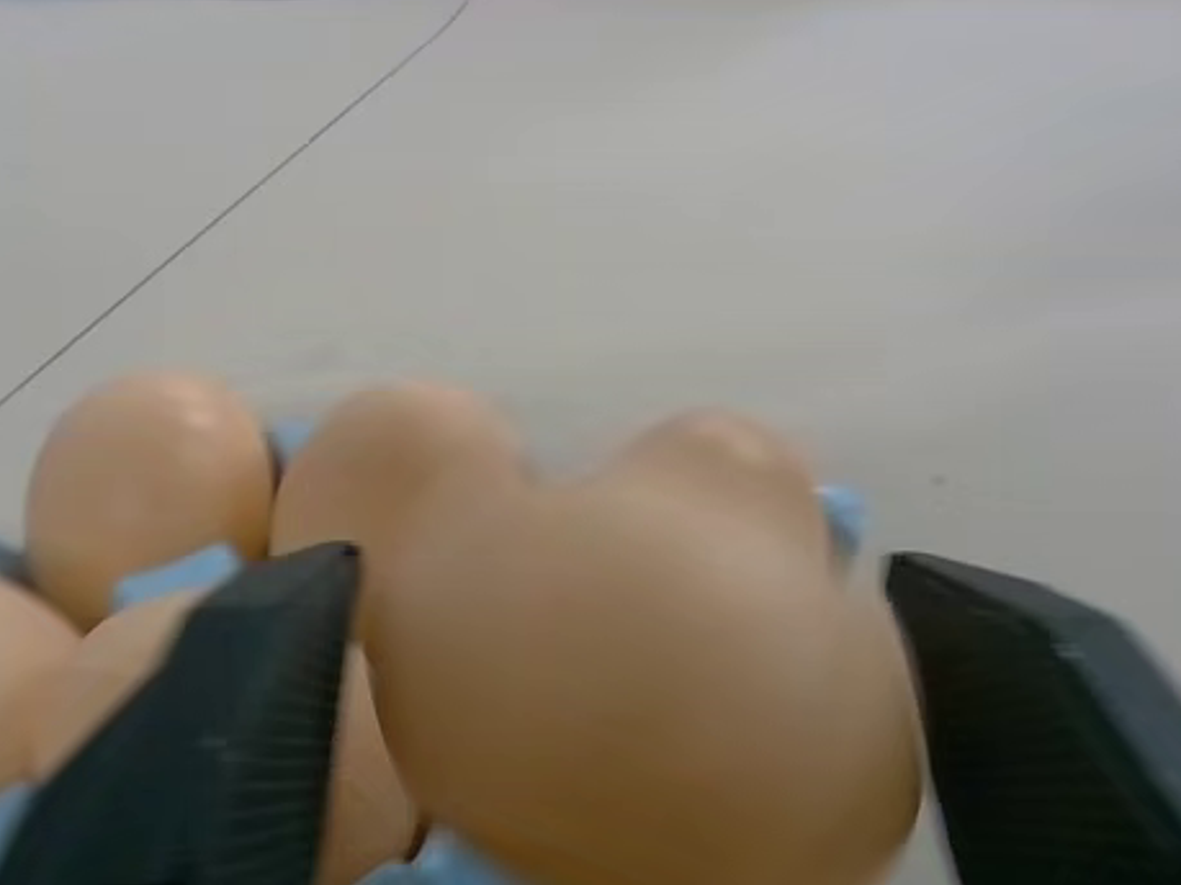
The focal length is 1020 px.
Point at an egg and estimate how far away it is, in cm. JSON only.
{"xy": [153, 474], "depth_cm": 16.8}
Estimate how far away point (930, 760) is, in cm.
8.8
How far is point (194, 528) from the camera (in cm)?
16.6
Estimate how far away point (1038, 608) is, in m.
0.080
